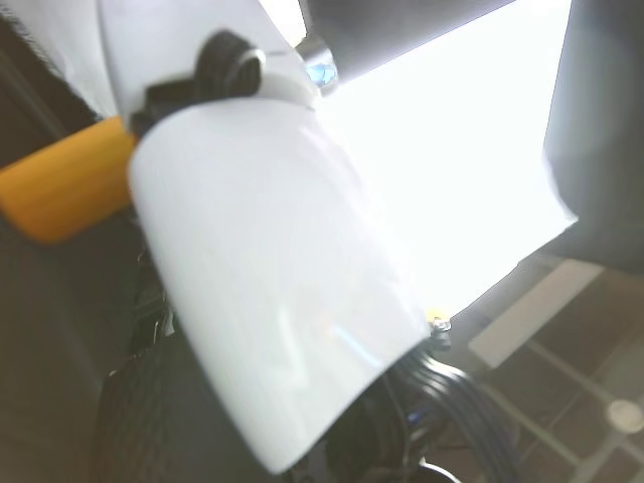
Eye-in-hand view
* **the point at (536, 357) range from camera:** 87.9 in
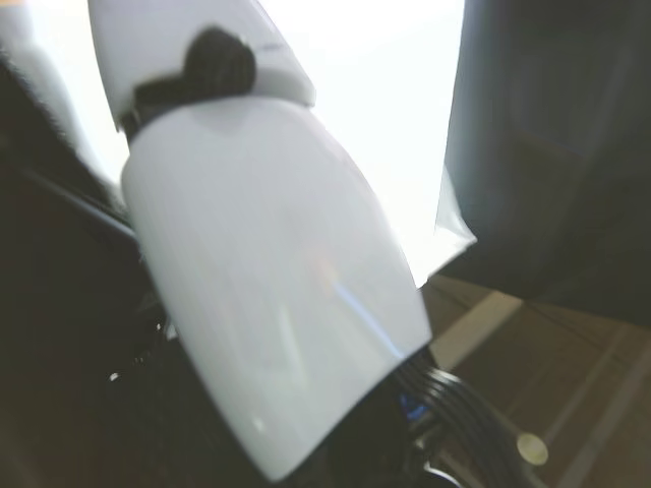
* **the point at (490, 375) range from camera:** 96.8 in
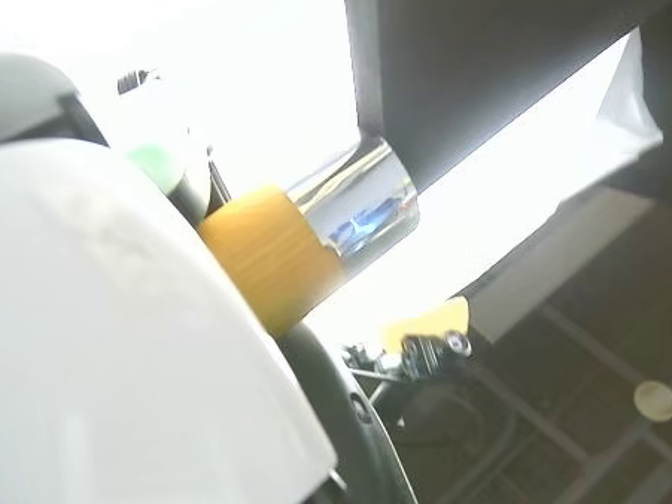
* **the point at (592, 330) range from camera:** 93.7 in
